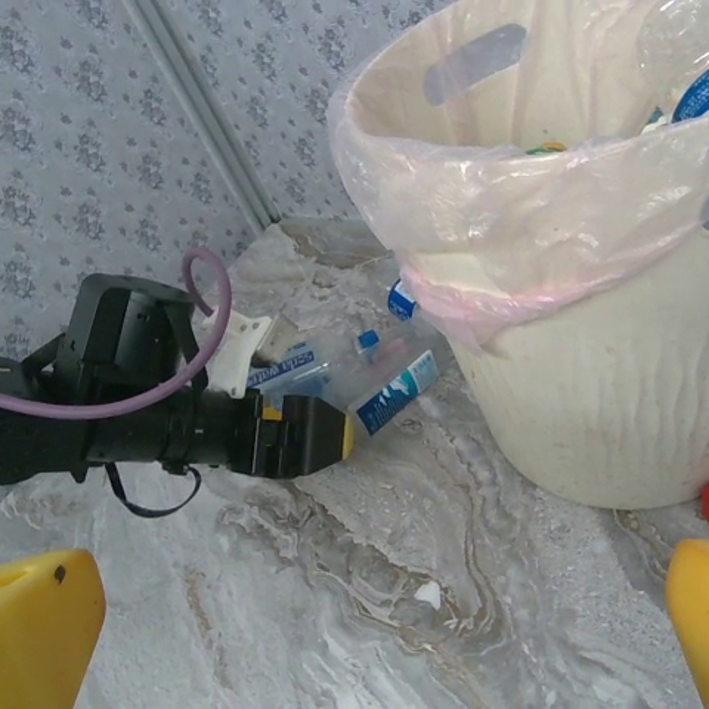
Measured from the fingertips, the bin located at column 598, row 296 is twenty centimetres away.
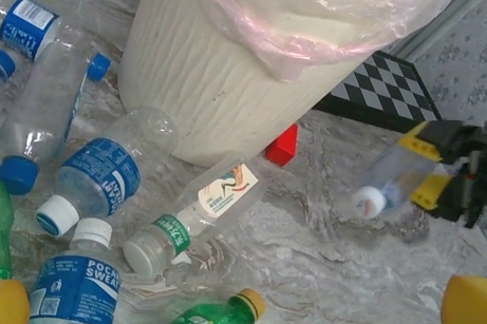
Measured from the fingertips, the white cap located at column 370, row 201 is thirty-nine centimetres away.
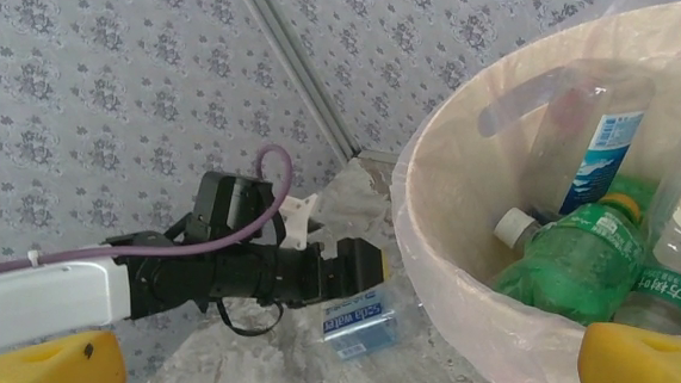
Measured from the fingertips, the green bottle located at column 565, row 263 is twenty-one centimetres away.
